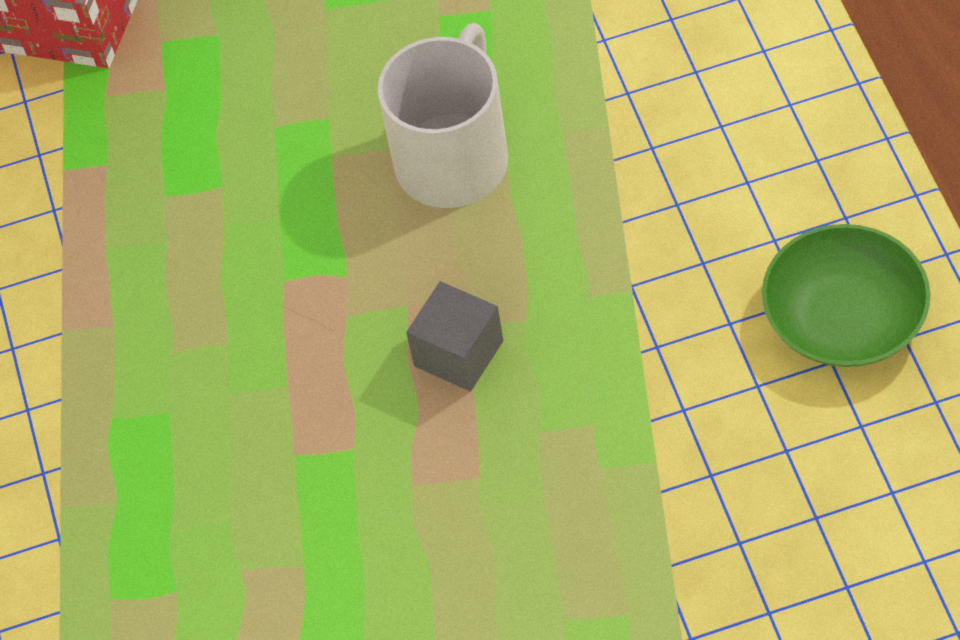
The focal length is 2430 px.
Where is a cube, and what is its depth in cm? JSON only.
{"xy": [455, 336], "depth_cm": 160.2}
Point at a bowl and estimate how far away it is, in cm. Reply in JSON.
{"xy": [846, 295], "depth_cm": 163.9}
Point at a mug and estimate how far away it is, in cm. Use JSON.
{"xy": [441, 100], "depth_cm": 173.6}
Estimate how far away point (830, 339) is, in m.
1.622
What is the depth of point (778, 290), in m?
1.634
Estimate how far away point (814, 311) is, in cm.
163.5
